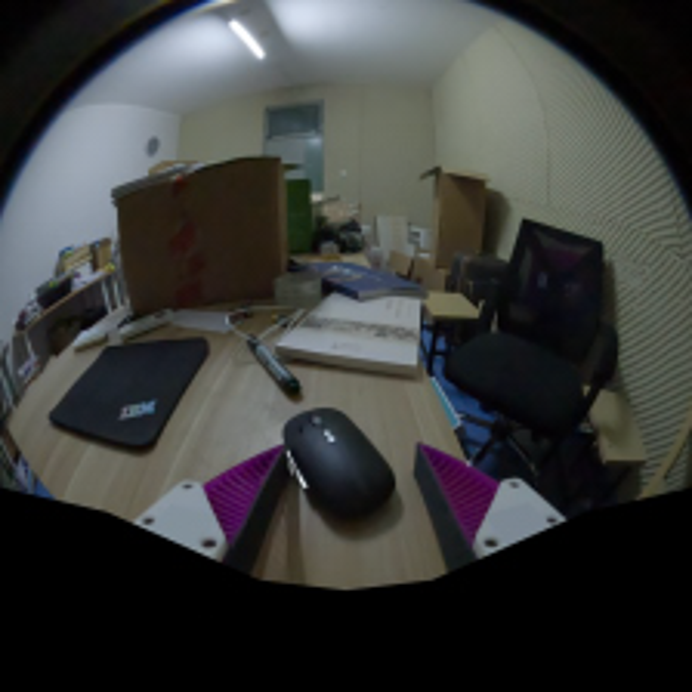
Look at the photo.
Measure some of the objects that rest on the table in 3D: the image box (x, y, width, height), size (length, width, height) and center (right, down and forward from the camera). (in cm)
black computer mouse: [284, 408, 111, 111], [8.2, 4.9, 4.0], [-0.8, 8.4, 17.2] cm

